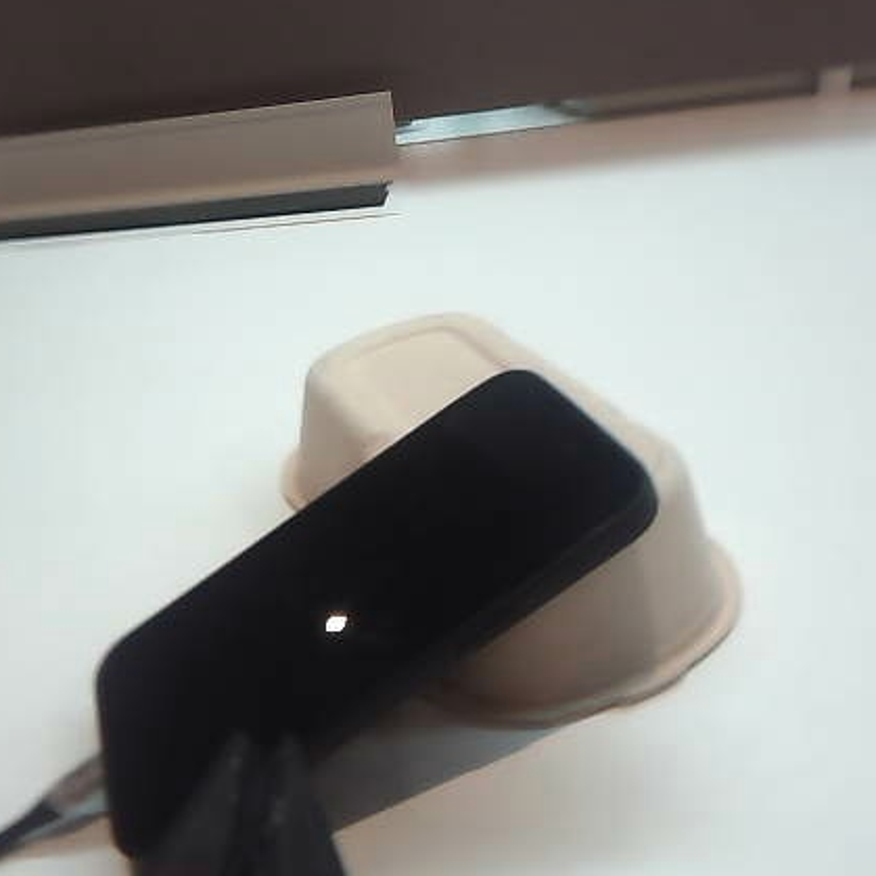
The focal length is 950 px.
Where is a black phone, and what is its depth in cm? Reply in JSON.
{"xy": [490, 509], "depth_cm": 25.6}
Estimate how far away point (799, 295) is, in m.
0.46
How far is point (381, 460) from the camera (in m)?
0.29
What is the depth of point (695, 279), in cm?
49.5
